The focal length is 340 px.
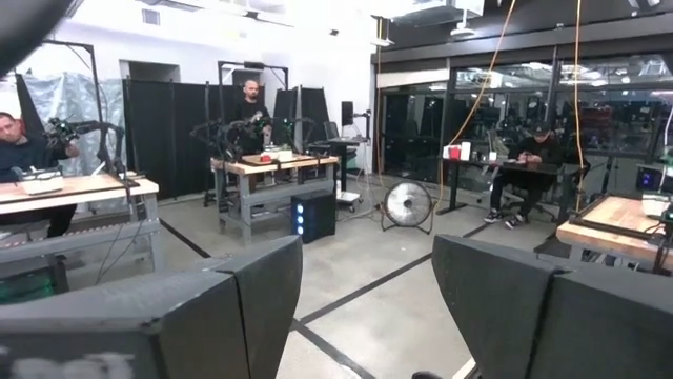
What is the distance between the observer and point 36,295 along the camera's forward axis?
1964 millimetres

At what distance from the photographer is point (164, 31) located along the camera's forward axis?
519.8cm

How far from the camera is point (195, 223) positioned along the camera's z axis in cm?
400.9

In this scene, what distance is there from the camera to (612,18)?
3.966 meters

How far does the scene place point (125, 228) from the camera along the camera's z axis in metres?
2.410

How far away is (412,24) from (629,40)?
2.704 m

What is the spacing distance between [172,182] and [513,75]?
16.802ft

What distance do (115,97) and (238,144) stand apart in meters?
1.731

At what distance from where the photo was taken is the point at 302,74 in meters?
6.190

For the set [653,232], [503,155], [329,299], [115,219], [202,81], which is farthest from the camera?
[202,81]

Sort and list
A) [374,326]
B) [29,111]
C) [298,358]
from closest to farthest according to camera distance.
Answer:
[298,358] < [374,326] < [29,111]

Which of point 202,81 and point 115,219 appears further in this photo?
point 202,81

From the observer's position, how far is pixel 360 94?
6.673 meters

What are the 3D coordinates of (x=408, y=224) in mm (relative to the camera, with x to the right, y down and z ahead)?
(801, 364, 3909)

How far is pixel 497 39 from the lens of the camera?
4865mm

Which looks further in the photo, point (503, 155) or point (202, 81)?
point (202, 81)

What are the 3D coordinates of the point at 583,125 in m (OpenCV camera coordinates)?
(3.242, -0.890, 4.472)

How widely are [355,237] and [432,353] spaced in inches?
71.69

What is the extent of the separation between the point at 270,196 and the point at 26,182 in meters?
1.787

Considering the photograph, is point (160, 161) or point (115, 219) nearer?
point (115, 219)

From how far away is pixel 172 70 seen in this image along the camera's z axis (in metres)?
5.397

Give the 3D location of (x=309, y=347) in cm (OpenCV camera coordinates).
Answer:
(-17.1, 91.8, 201.4)

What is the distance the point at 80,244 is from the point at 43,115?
221.1 centimetres
